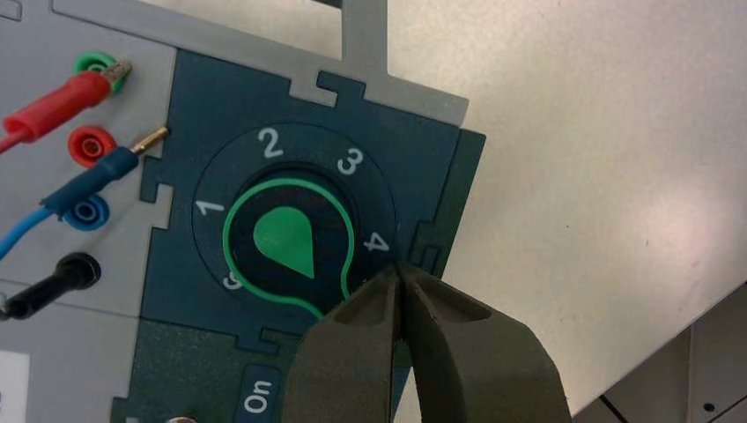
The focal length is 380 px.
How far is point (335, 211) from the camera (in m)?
0.123
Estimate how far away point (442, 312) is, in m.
0.094
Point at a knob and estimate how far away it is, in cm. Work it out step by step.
Pixel: (286, 239)
Endpoints: (222, 233), (354, 248)
Apparent size = √((354 - 222)² + (248 - 233)²) = 133 px
Physical size ≈ 4.1 cm
Distance = focal length × physical size / apparent size = 380 × 4.1 / 133 = 11.7 cm
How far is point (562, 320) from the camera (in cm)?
26.8
